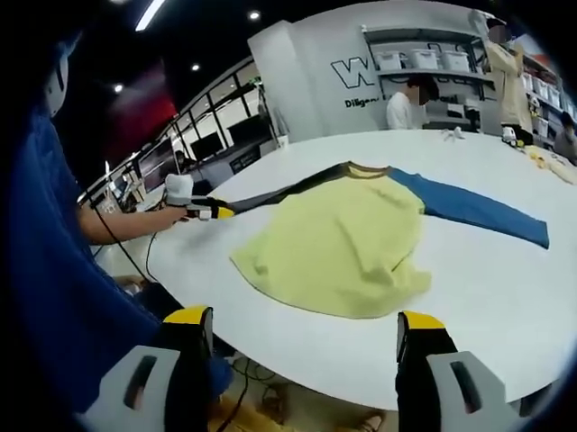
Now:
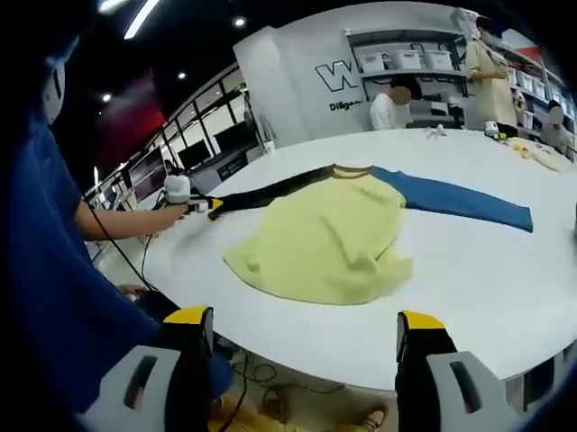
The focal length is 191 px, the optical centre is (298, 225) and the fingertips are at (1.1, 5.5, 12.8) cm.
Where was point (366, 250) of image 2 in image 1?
[382, 260]
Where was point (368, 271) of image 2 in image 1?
[384, 285]
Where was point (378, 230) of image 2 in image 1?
[395, 237]
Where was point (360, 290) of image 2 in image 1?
[373, 302]
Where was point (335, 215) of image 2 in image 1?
[350, 218]
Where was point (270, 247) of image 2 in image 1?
[279, 249]
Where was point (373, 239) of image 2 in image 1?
[389, 246]
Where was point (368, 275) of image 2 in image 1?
[383, 289]
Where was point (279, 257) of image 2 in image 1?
[288, 261]
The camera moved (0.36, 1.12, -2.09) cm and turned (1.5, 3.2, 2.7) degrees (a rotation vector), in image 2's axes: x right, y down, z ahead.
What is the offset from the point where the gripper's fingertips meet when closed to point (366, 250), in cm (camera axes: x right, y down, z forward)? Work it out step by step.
Match in image 1: (382, 260)
Lens distortion: small
Without the rotation = (382, 260) rotated by (-1.5, -3.2, -2.7) degrees = (372, 261)
Shift in y = 261 - 250 = 11 px
Pixels from centre = 261 - 225 = 36 px
Depth = (focal length * move down - pixels from centre * move ahead) / shift = (191 * 1.12 - 36 * (-2.09)) / 11 = (213.92 - (-75.24)) / 11 = 289.16 / 11 = 26.3 cm
Right of the camera: about 9.9 cm
Down from the camera: about 3.7 cm
Offset = (right, down, depth) - fingertips = (9.9, 3.7, 26.3) - (1.1, 5.5, 12.8) = (8.8, -1.8, 13.5) cm
Would closing now pinch that exact spot? no
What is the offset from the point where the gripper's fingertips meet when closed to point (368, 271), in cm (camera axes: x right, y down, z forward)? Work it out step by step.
Match in image 1: (384, 285)
Lens distortion: too large to triangulate
Estimated depth: about 22.9 cm
Right of the camera: about 9.1 cm
Down from the camera: about 6.0 cm
Offset = (right, down, depth) - fingertips = (9.1, 6.0, 22.9) - (1.1, 5.5, 12.8) = (8.0, 0.5, 10.1) cm
Would closing now pinch that exact spot? no
